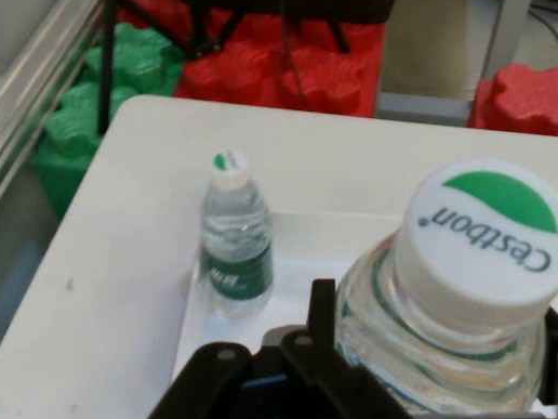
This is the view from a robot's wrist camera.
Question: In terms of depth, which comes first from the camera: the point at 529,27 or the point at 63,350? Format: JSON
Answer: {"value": "point at 63,350"}

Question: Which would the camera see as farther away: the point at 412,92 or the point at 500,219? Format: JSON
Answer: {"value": "point at 412,92"}

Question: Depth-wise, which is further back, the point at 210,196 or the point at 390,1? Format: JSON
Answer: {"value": "point at 390,1"}

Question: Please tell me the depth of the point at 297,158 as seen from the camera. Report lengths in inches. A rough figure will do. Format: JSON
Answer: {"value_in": 31}

